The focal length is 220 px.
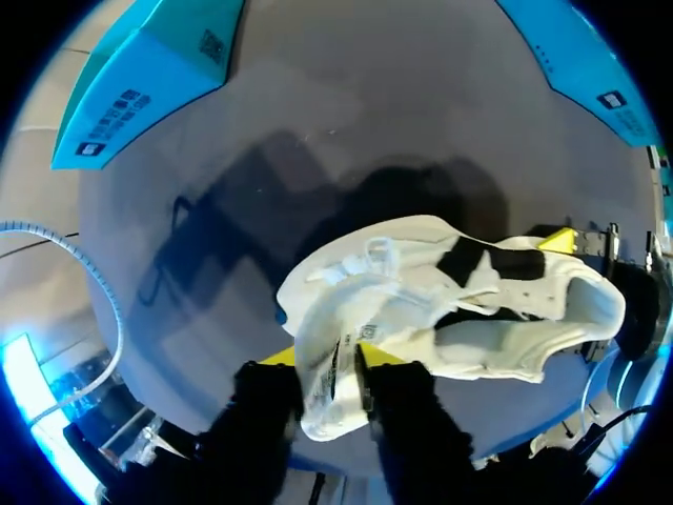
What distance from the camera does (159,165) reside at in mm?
204

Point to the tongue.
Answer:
(327, 369)

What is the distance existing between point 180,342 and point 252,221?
0.226 m

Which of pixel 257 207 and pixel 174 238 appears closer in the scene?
pixel 257 207

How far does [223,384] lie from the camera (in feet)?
0.840

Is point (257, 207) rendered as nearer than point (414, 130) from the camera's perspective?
No

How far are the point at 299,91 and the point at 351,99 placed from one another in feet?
0.172

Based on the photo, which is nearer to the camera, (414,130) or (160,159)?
(414,130)

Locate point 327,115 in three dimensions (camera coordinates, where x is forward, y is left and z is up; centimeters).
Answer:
(17.0, 0.6, 12.7)

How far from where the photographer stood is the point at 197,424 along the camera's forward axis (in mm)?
314

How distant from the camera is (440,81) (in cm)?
14.6

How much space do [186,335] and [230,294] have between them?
12.1 centimetres

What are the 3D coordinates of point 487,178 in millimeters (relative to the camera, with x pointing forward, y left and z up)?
(159, -140, 73)

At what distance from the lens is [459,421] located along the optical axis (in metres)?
0.214

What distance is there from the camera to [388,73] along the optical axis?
0.499 feet

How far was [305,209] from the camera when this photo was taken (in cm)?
19.0

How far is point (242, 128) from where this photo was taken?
183 millimetres

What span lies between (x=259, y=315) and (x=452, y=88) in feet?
0.994
